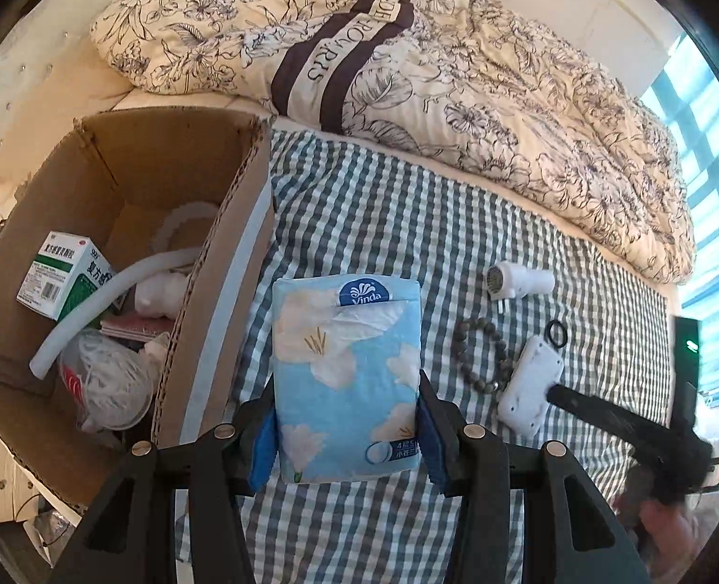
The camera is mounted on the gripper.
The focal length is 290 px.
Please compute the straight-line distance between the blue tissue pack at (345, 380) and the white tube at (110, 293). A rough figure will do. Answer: approximately 23 centimetres
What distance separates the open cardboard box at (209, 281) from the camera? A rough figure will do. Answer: approximately 15 centimetres
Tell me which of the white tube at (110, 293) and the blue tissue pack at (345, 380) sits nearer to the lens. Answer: the blue tissue pack
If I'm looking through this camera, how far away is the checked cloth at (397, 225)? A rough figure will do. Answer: approximately 33 centimetres
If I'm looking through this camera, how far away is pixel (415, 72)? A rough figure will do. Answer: approximately 37 centimetres
